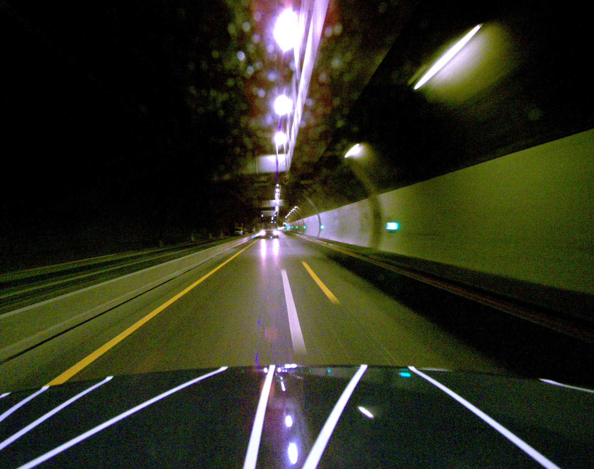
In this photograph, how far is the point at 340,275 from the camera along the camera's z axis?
9.06 metres

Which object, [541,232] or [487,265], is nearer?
[541,232]

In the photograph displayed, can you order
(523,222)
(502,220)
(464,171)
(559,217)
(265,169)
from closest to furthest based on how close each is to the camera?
(559,217)
(523,222)
(502,220)
(464,171)
(265,169)

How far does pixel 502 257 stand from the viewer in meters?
7.40

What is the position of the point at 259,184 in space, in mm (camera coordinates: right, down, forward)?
(-3332, -4300, 23038)

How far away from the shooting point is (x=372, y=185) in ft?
50.4

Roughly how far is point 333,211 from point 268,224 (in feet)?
47.3

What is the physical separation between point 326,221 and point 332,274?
22.8 metres

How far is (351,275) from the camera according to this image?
29.4 ft

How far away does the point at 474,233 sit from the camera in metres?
8.51

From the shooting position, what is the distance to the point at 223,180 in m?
19.4

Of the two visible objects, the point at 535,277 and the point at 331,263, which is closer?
the point at 535,277

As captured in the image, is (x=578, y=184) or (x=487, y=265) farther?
(x=487, y=265)

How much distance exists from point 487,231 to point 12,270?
17.0 metres

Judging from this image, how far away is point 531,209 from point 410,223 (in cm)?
565

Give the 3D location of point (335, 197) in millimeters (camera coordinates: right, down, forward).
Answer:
(3162, -3190, 23899)

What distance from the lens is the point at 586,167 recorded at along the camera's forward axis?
5.51 metres

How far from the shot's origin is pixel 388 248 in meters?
14.2

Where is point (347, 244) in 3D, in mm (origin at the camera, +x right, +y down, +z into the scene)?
(3632, 742, 20426)

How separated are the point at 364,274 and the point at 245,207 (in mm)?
60161

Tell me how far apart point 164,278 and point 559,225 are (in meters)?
9.54

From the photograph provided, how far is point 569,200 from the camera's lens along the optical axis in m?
5.89

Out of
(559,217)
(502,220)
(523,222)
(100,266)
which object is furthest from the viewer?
(100,266)
